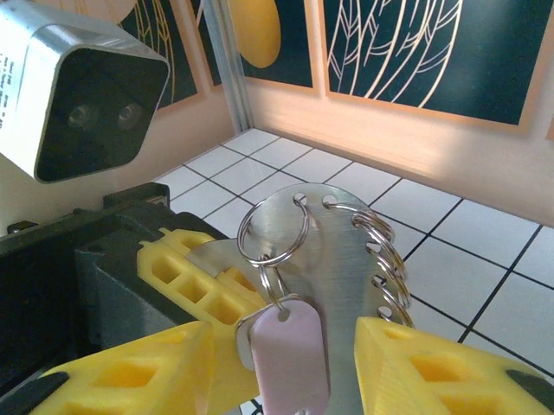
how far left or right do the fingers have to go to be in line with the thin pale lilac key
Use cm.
0.1 cm right
